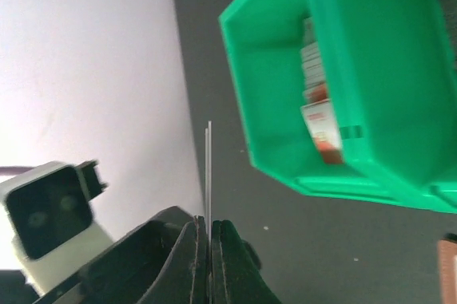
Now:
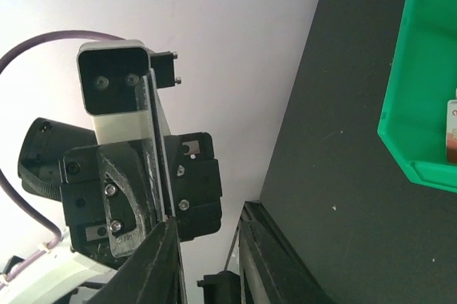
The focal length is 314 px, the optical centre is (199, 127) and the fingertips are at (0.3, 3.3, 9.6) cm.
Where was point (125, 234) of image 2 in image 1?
out of view
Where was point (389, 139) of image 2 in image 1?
[264, 167]
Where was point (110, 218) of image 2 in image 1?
out of view
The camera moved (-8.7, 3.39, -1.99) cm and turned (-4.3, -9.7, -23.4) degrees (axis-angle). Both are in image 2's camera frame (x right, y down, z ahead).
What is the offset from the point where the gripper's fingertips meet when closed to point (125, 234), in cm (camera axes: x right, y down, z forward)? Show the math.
Match in image 1: out of view, so can't triangulate
Depth by eye ≈ 17.5 cm
Right of the camera = (x − centre x) × depth / focal length = (125 − 199) × 17.5 / 314 = -4.1 cm
Down from the camera = (y − centre y) × depth / focal length = (234 − 127) × 17.5 / 314 = 6.0 cm
Offset = (right, down, depth) − fingertips = (-4.1, 6.0, 17.5) − (0.3, 3.3, 9.6) = (-4.4, 2.7, 7.9) cm
Between the fingers? no
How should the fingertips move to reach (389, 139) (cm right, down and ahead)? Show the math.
Match in image 1: (264, 167)
Lens distortion: small
Corrected for the turn = (264, 167) rotated by (4.3, 9.7, 23.4) degrees = (302, 179)
Disparity in x = 302 − 389 = -87 px
Pixels from centre = 302 − 199 = 103 px
Depth = (focal length × move right − pixels from centre × move ahead) / disparity = (314 × (-8.7) − 103 × (-1.99)) / (-87) = (-2731.8 − (-204.97)) / (-87) = -2526.83 / (-87) = 29.0 cm
Right of the camera ≈ 17.7 cm
Down from the camera ≈ 1.1 cm
Offset = (right, down, depth) − fingertips = (17.7, 1.1, 29.0) − (0.3, 3.3, 9.6) = (17.4, -2.2, 19.4) cm
Between the fingers? no
